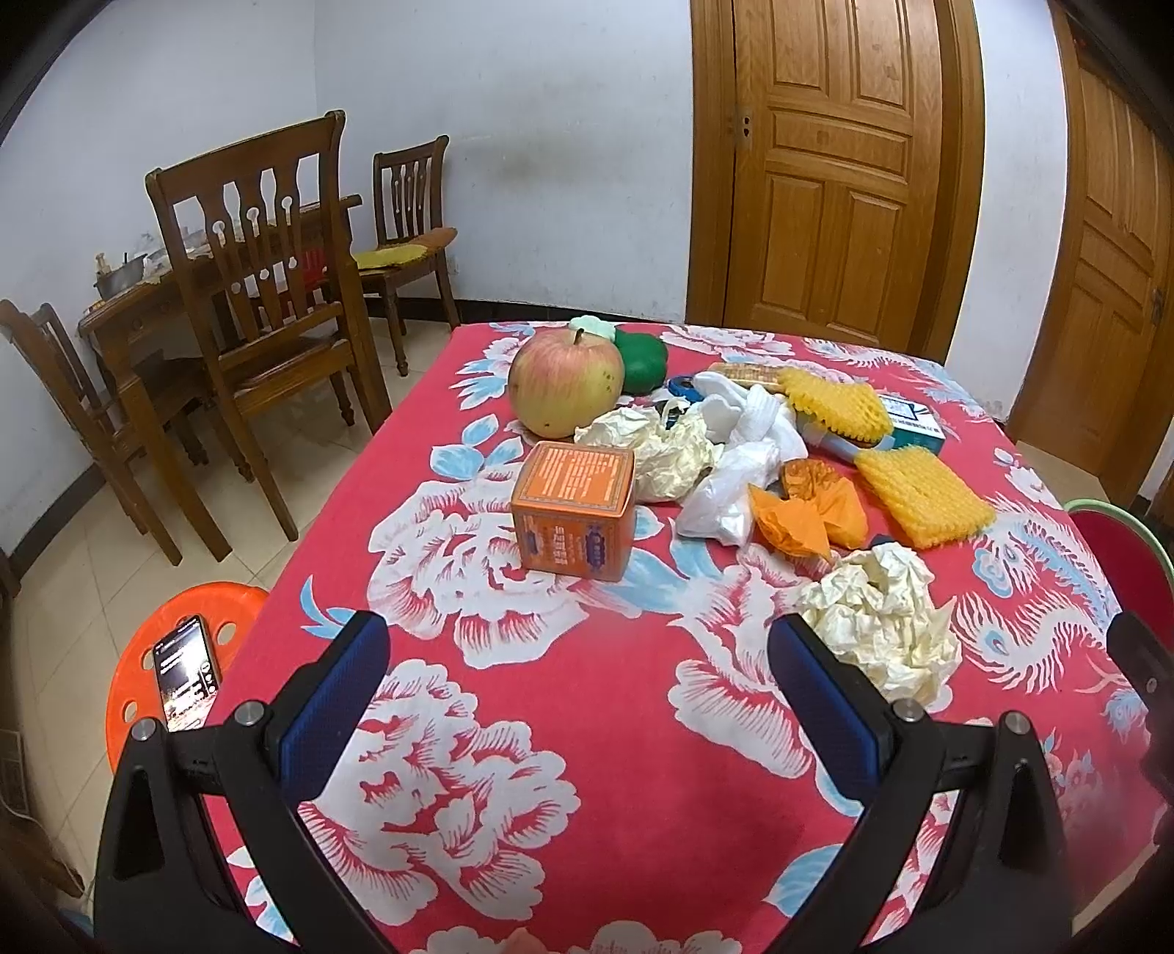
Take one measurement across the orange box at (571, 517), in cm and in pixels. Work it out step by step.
True size: about 6.0 cm
Edge pixels: (566, 575), (578, 446)
Size in pixels = sqrt((578 - 566)^2 + (575 - 446)^2) = 130 px
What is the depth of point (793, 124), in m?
1.103
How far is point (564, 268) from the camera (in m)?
1.647
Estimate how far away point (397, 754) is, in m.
0.143
